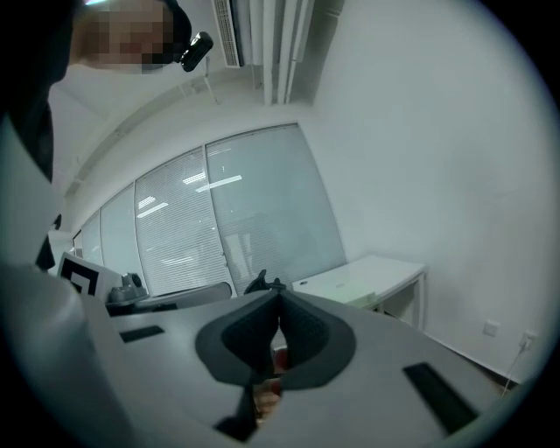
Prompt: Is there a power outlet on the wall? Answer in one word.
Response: Yes

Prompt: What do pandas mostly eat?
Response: Bamboo

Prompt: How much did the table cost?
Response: Can't tell from the photo

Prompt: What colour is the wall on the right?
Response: The wall on the right is white.

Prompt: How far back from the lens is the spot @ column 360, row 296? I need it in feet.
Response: 1.7 ft

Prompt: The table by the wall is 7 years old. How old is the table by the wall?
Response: The table by the wall is 7 years old.

